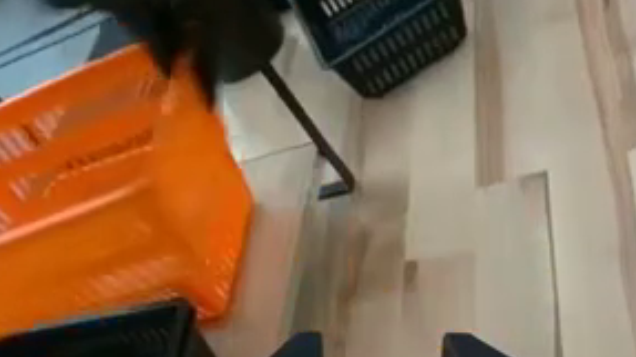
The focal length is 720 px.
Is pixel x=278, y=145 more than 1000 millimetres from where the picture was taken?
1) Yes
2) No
2)

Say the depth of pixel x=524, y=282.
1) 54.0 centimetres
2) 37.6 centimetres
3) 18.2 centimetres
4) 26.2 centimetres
2)

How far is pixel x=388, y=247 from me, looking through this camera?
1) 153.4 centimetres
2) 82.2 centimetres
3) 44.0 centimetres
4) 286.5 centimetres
3)

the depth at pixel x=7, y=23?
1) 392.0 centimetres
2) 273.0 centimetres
1)

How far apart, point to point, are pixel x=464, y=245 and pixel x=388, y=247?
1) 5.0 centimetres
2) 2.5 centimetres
1)

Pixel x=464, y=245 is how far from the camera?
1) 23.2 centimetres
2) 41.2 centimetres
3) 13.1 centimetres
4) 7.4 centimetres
2)

